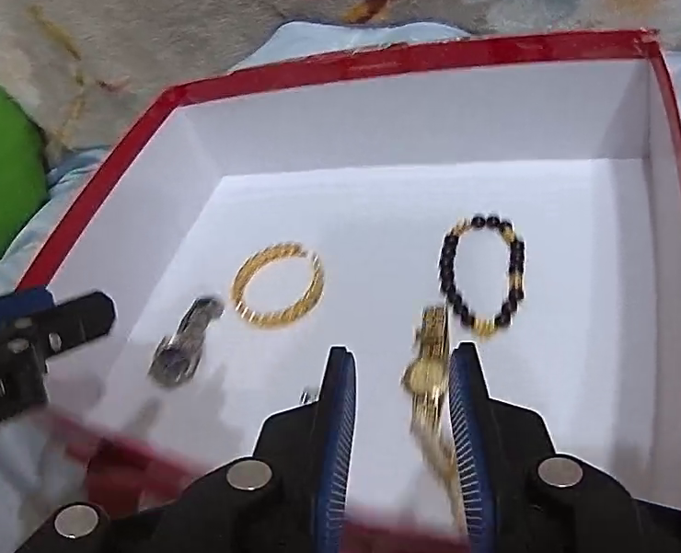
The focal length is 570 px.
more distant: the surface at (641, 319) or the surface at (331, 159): The surface at (331, 159).
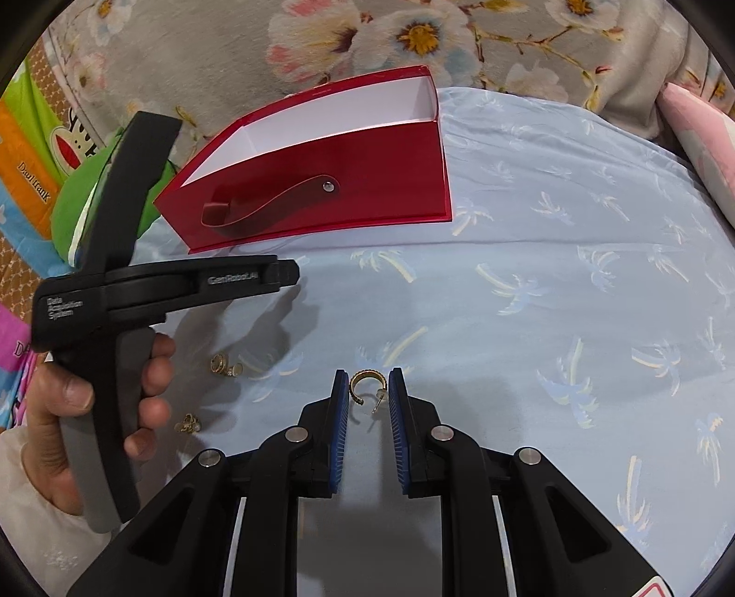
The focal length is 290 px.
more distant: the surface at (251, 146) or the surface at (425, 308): The surface at (251, 146).
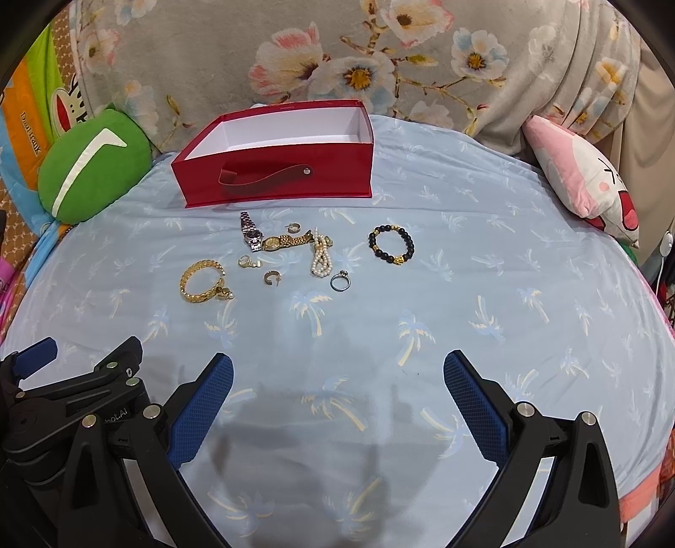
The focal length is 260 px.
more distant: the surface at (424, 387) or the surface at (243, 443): The surface at (424, 387).
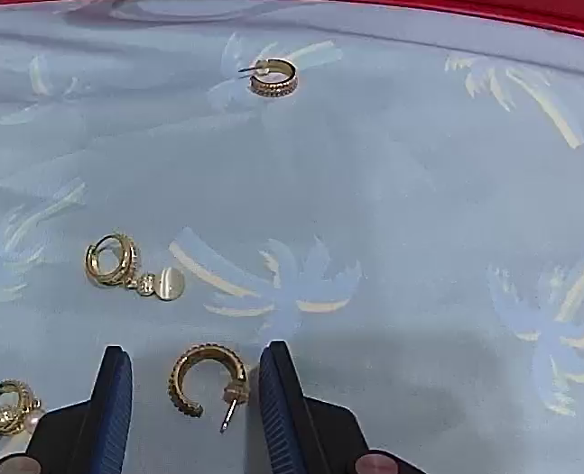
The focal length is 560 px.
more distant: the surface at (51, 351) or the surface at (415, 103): The surface at (415, 103).
